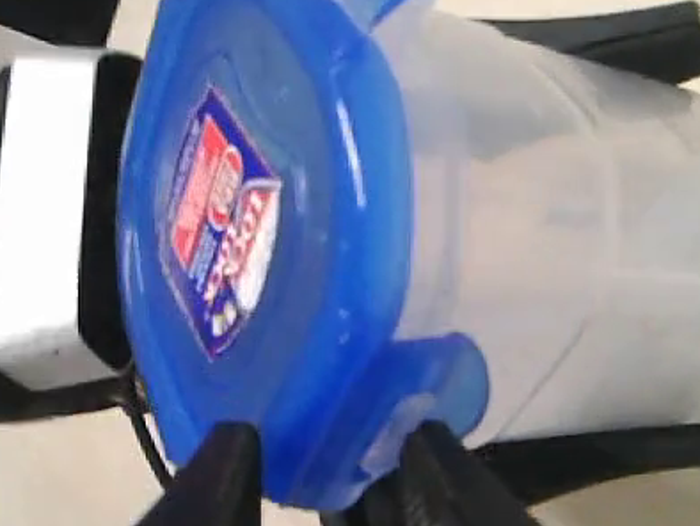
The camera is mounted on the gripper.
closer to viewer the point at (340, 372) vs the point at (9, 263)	the point at (340, 372)
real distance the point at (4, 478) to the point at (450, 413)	51.4 cm
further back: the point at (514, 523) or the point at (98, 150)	the point at (98, 150)
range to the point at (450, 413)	11.9 cm
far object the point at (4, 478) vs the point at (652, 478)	the point at (4, 478)
